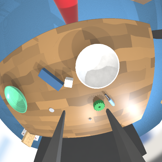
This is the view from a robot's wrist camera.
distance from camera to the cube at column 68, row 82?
The cube at column 68, row 82 sits 0.195 meters from the camera.

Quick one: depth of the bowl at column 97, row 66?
The bowl at column 97, row 66 appears at a camera distance of 0.199 meters.

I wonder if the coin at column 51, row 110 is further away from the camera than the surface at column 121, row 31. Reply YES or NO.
YES.

